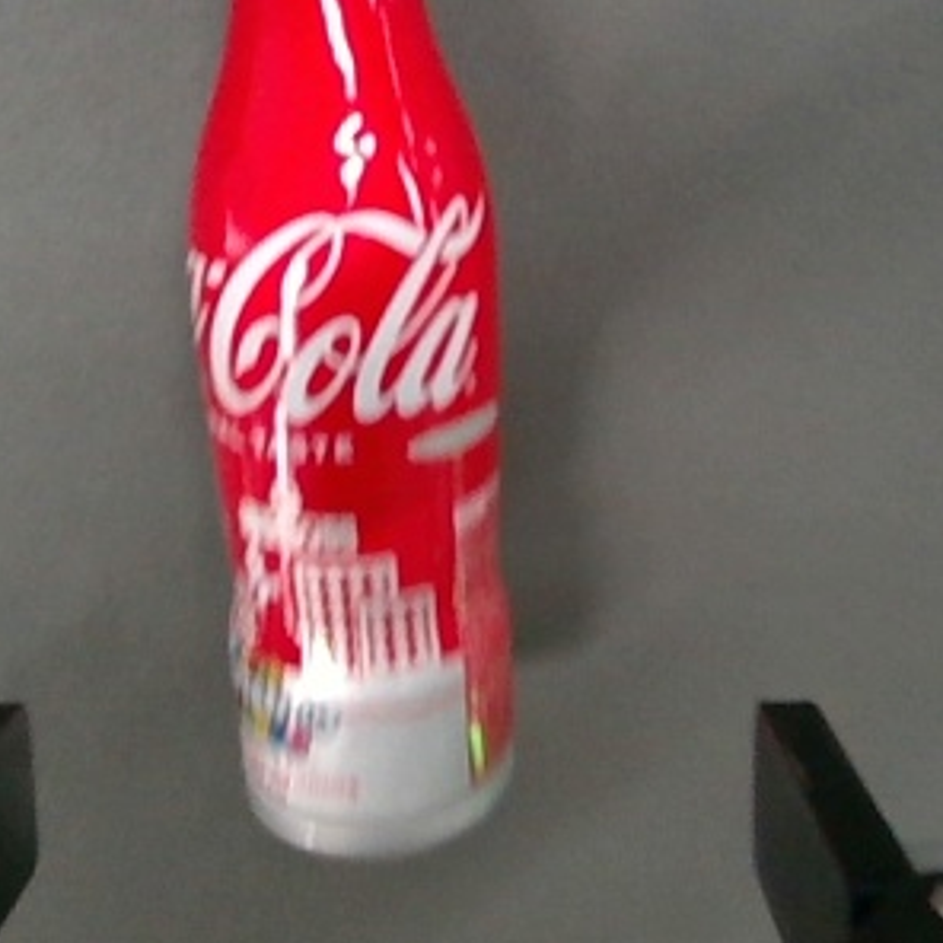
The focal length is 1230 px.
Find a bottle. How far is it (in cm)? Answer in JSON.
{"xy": [339, 215], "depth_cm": 18.4}
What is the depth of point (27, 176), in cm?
22.7
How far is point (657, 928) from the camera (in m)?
0.287
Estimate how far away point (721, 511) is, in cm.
25.7
